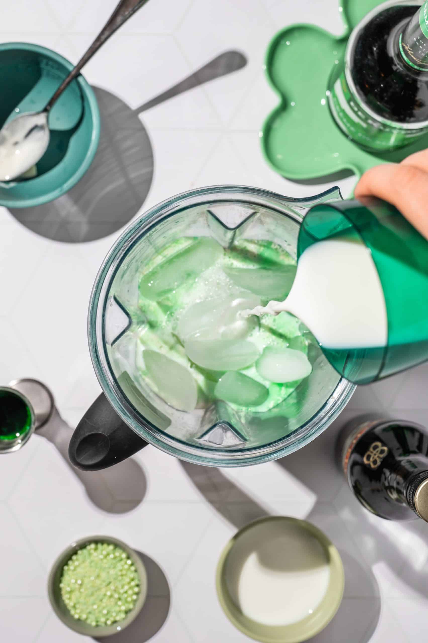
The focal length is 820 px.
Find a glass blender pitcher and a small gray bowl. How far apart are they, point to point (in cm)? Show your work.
Glass blender pitcher: at (125, 323), depth ≈ 48.0 cm
Small gray bowl: at (64, 609), depth ≈ 52.2 cm
Gap across the image ≈ 18.7 cm
Depth gap = 52.2 − 48.0 = 4.2 cm
Total distance = √(gap across the image² + depth gap²) = √(18.7² + 4.2²) = 19.2 cm
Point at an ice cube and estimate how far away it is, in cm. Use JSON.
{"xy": [217, 318], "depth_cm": 48.1}
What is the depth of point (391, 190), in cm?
38.2
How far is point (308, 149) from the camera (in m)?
0.53
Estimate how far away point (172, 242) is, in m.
0.49
